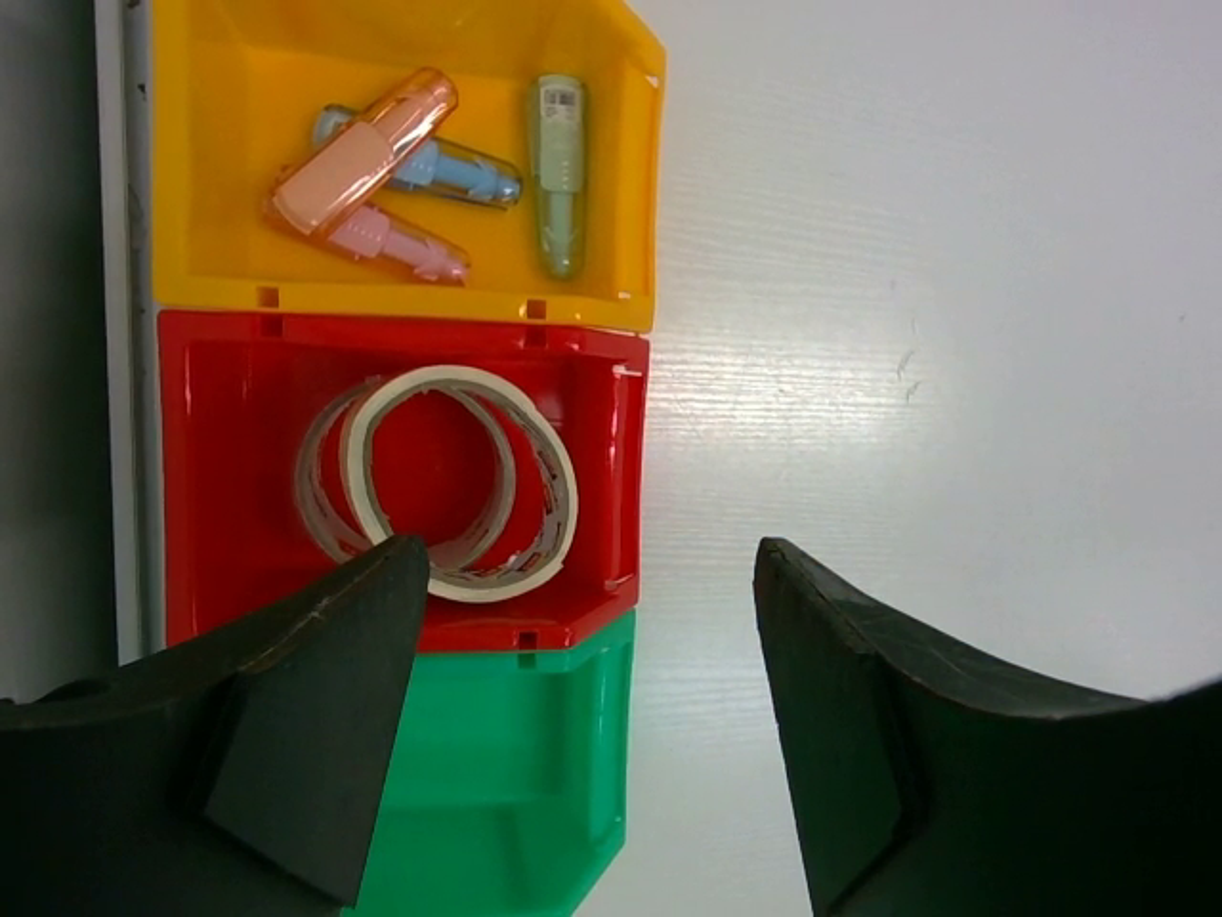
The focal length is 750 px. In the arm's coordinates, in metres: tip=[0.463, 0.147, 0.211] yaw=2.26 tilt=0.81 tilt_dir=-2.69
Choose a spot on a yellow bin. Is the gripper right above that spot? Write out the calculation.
Yellow bin: at (249, 71)
Where the gripper would land: (511, 469)
Offset right in the picture: about -0.098 m
Offset up in the picture: about 0.159 m
Picture right, in the arm's axes = (cos(yaw), sin(yaw)) = (cos(2.26), sin(2.26)) = (-0.636, 0.772)
Picture up, in the arm's axes = (-sin(yaw), cos(yaw)) = (-0.772, -0.636)
Move = offset right * picture right + offset up * picture up = -0.098 * (-0.636, 0.772) + 0.159 * (-0.772, -0.636) = (-0.060, -0.177) m
Goal = tip + move = (0.463, 0.147) + (-0.060, -0.177) = (0.403, -0.030) m
Distance to move = sqrt((-0.060)^2 + (-0.177)^2) = 0.187 m
Lined up (within 0.02 m)? 0.187 >= 0.02, so no
